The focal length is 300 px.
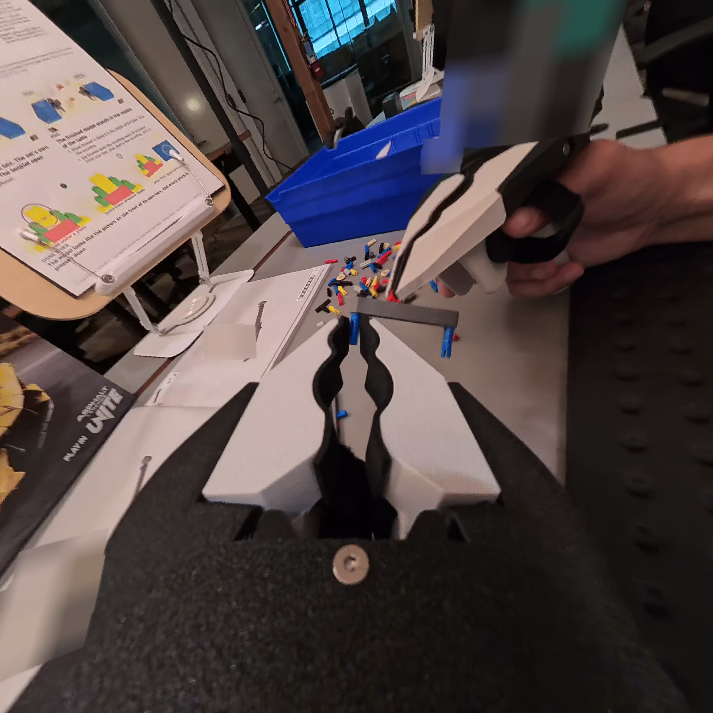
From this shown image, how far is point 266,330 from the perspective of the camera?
40.0 cm

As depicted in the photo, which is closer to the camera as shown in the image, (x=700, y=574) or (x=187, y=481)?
(x=187, y=481)

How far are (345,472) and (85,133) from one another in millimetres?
548

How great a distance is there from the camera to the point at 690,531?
12.0 cm

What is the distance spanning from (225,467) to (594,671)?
0.07m

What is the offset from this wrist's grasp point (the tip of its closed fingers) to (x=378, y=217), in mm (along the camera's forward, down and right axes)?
(292, -192, 32)

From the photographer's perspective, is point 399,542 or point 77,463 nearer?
point 399,542

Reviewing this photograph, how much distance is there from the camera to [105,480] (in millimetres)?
313

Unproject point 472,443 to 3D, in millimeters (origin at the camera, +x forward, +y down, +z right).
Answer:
(76, 22, 30)

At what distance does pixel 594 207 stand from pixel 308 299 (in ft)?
1.02

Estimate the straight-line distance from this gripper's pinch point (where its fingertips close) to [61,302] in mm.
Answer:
403

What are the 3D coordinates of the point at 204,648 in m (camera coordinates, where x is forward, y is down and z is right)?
(0.041, 0.040, -0.021)

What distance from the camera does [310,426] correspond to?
0.265ft

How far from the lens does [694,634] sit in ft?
0.34

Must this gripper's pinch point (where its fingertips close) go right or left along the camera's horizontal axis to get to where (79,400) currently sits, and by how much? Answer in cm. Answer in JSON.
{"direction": "left", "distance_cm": 33.5}

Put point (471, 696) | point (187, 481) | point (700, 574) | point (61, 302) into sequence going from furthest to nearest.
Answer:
point (61, 302) > point (700, 574) > point (187, 481) > point (471, 696)

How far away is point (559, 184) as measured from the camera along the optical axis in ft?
0.49

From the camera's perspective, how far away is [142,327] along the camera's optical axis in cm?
176.5

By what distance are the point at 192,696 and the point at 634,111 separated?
654mm

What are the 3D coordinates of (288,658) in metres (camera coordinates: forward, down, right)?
(0.040, 0.041, -0.009)

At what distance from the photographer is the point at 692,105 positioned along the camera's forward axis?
28.90 inches

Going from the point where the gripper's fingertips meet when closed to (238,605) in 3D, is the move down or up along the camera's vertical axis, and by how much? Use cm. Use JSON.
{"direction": "down", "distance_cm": 5.2}

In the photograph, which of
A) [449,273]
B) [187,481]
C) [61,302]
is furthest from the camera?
[61,302]

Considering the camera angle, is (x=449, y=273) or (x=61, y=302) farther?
(x=61, y=302)

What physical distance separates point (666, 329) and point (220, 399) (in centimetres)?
37.7

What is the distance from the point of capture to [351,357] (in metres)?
0.30

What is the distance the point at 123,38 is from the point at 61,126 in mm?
4635
